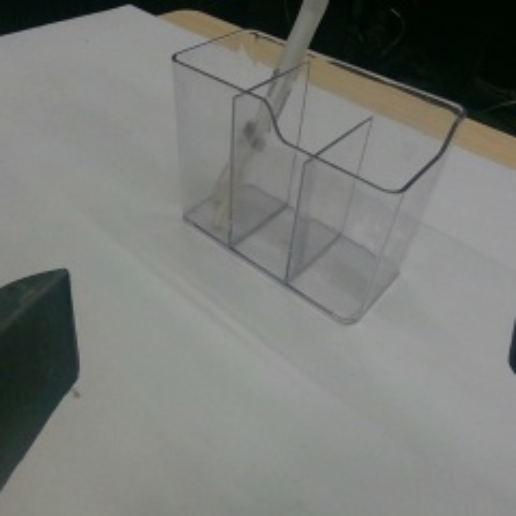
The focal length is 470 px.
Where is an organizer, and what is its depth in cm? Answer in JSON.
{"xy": [308, 173], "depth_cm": 20.0}
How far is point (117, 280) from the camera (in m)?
0.255
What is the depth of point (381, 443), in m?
0.199
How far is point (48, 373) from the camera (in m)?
0.077
